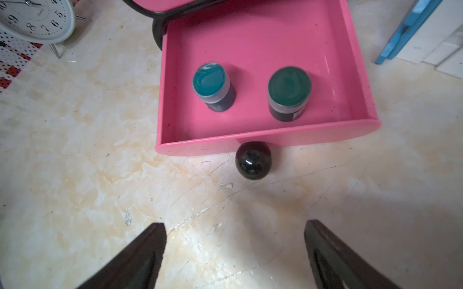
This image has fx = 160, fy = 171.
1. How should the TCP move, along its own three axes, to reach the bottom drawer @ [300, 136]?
52 millimetres to the right; 35 millimetres up; 53 millimetres forward
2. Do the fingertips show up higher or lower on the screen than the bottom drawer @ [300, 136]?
lower
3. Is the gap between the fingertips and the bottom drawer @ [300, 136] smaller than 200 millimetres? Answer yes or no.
yes
